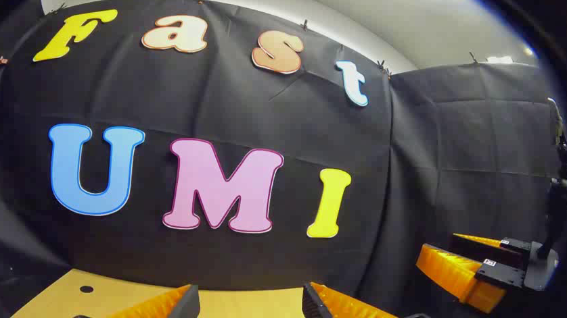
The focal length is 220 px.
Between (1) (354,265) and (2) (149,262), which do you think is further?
(1) (354,265)

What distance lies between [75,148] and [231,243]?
2.098 feet

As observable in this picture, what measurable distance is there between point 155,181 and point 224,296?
528 millimetres

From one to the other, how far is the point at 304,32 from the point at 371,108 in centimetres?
51.1

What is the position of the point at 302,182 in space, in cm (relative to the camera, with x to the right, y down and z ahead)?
(6.7, 9.4, 76.4)

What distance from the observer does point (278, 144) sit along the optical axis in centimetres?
74.4

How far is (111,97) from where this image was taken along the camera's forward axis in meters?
0.51

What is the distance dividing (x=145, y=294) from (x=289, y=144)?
0.80 meters

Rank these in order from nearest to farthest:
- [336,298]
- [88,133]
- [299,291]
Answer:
1. [336,298]
2. [88,133]
3. [299,291]

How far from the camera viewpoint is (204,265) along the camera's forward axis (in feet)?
2.02

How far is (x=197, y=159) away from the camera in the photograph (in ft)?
2.05

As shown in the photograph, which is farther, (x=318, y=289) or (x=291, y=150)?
(x=291, y=150)

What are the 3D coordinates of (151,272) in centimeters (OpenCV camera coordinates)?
(-44.1, 43.3, 53.9)

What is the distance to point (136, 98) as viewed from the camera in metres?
0.55

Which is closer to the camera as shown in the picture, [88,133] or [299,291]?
[88,133]

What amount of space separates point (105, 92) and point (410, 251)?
1396mm

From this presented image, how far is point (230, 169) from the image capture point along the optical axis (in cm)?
66.6

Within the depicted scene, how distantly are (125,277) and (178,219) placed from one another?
13.62 inches

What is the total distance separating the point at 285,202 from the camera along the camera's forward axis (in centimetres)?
73.6

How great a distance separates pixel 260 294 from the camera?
0.68 m

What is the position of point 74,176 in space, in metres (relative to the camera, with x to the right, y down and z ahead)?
(-0.635, 0.033, 0.433)

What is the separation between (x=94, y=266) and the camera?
1.487 ft

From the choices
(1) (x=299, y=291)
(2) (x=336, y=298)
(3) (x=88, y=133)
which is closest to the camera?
(2) (x=336, y=298)
